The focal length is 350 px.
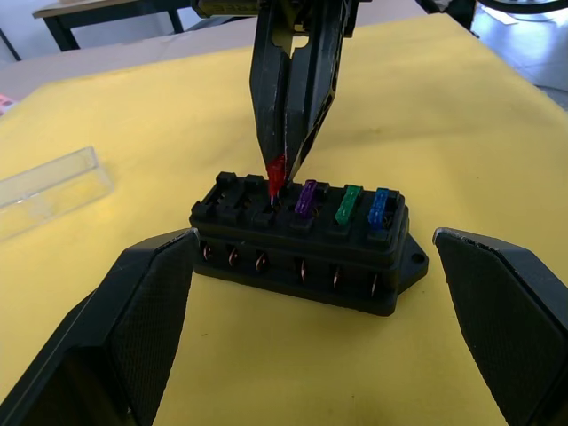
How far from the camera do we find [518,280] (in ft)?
0.220

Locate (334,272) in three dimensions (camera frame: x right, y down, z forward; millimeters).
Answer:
(20, 24, 138)

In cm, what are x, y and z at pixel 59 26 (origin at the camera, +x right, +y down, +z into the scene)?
(-68.5, -57.4, 105.6)

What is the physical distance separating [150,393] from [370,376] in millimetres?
80

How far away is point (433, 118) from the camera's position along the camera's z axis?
0.768ft

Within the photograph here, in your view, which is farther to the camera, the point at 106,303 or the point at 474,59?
the point at 474,59

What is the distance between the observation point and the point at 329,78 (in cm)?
13.9

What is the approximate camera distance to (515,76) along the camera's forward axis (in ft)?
0.860

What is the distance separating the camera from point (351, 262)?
131 millimetres

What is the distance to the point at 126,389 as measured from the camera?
6.1 centimetres

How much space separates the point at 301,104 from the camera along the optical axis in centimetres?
13.8

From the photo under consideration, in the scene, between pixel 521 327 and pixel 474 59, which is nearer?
pixel 521 327

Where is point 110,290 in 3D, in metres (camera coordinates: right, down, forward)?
(-0.032, 0.014, 0.064)

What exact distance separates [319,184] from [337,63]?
0.168 ft

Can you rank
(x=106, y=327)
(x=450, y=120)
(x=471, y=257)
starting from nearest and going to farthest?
(x=106, y=327) < (x=471, y=257) < (x=450, y=120)

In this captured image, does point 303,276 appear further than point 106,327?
Yes

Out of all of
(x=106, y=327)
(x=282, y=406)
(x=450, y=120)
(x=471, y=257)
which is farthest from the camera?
(x=450, y=120)

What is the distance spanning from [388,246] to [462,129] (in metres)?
0.140

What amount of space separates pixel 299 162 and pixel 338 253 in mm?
47

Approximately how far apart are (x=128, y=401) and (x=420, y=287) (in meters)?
0.120

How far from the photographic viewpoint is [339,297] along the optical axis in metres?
0.138

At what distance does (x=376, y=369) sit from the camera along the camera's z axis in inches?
4.82
